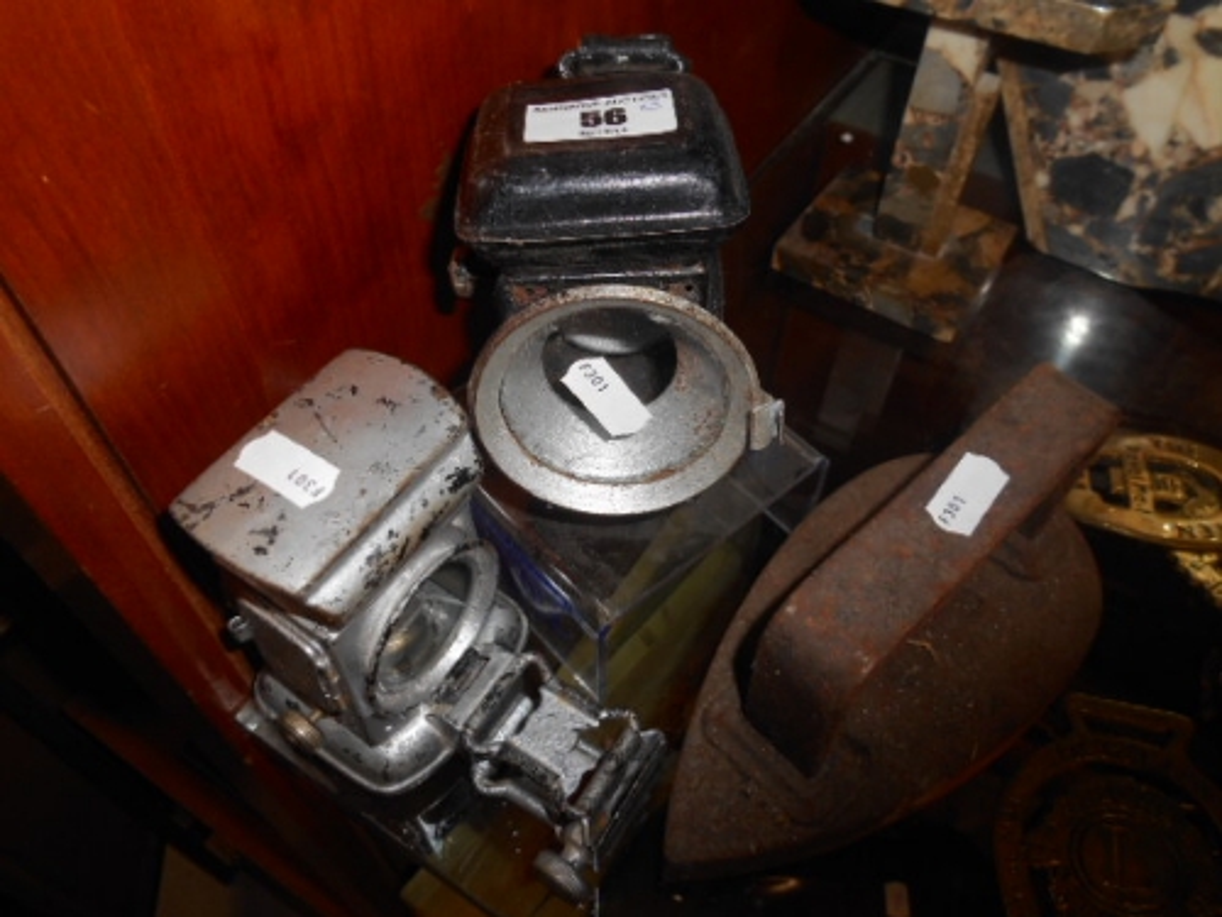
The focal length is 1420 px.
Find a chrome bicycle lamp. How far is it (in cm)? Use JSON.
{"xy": [402, 615], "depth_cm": 33.4}
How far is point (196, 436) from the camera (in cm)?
33.4
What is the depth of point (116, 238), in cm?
29.2
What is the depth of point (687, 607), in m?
0.42
